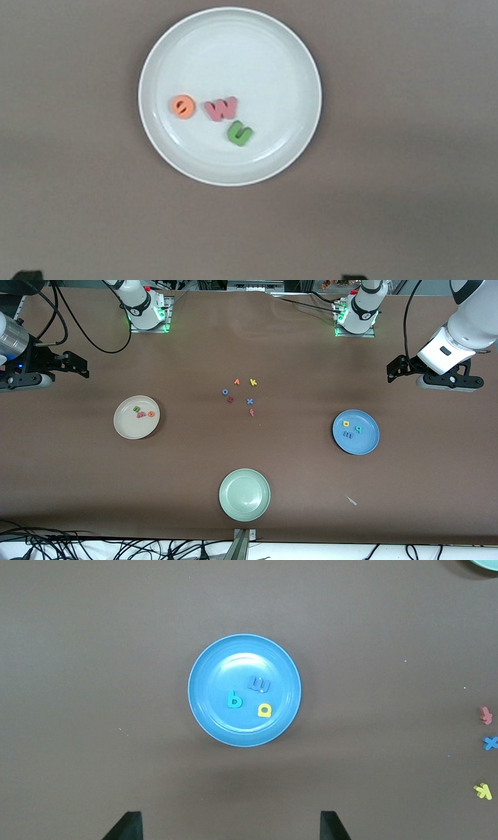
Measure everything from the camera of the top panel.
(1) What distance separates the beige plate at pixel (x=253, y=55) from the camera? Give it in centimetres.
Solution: 55.5 centimetres.
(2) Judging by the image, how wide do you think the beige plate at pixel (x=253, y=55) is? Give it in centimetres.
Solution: 20.0 centimetres.
